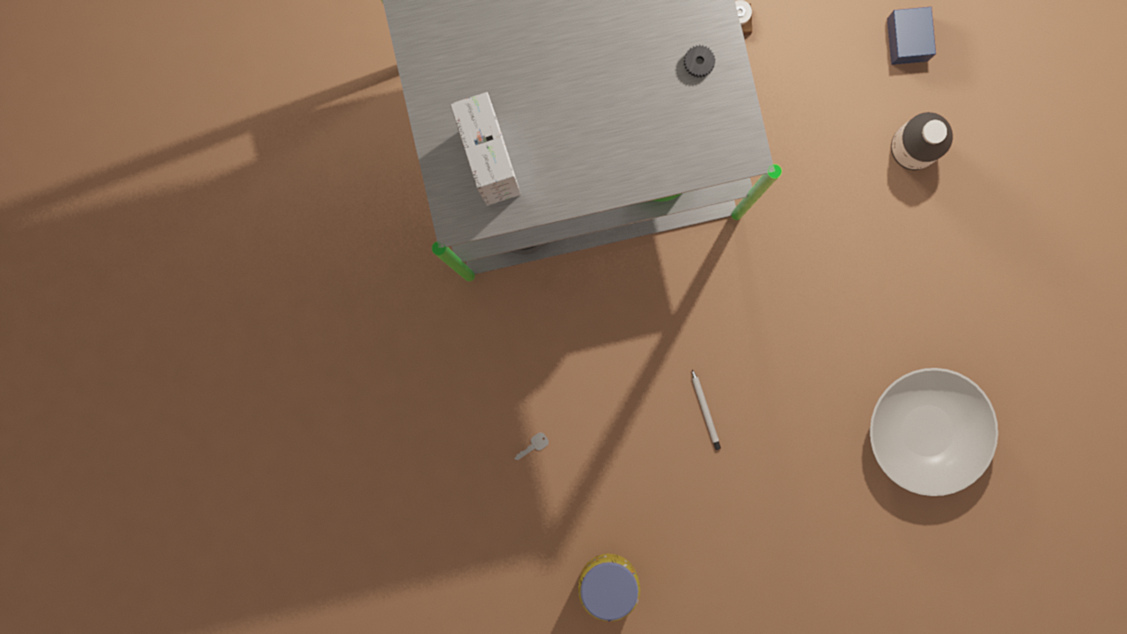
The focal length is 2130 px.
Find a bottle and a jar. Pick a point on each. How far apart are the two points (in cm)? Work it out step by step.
Bottle: pixel (922, 141), depth ~ 284.0 cm
Jar: pixel (608, 587), depth ~ 286.0 cm
Gap across the image ~ 72.9 cm
Depth gap = 286.0 - 284.0 = 2.0 cm
Straight-line distance = sqrt(gap across the image**2 + depth gap**2) = sqrt(72.9**2 + 2.0**2) = 72.9 cm
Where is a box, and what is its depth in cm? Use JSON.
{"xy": [485, 149], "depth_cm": 217.6}
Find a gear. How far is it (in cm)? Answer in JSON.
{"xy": [702, 55], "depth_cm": 237.5}
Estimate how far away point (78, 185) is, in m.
3.01
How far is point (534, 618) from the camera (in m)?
2.98
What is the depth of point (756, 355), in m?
2.99
